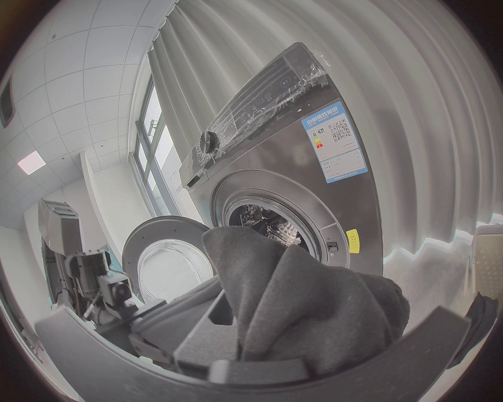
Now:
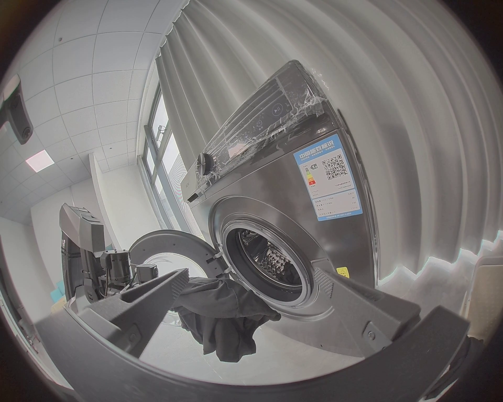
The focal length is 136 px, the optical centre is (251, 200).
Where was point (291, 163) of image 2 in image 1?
[299, 129]
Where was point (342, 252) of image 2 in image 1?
[351, 214]
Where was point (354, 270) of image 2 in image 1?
[363, 232]
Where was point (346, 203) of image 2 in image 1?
[352, 163]
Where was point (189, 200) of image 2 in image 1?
[188, 185]
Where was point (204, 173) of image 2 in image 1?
[208, 151]
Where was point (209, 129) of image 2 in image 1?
[205, 119]
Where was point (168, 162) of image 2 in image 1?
[161, 157]
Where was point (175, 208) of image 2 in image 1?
[169, 202]
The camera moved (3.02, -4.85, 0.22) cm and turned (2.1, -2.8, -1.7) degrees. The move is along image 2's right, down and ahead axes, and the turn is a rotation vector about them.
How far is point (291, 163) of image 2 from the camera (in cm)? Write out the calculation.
In image 1: (299, 129)
Lens distortion: too large to triangulate
Depth by eye ≈ 19.3 cm
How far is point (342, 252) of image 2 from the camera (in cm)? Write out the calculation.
In image 1: (351, 214)
Lens distortion: too large to triangulate
Depth by eye ≈ 18.5 cm
